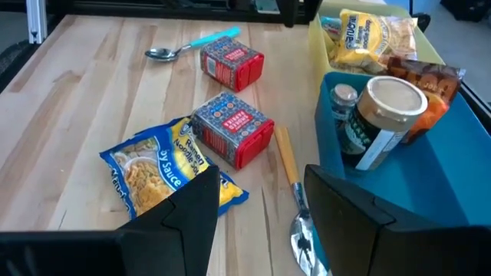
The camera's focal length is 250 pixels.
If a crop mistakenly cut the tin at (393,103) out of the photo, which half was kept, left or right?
Left
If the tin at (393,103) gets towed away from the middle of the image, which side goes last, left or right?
Left
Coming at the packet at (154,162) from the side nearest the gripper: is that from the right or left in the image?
Right
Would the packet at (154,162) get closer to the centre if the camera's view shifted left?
Yes
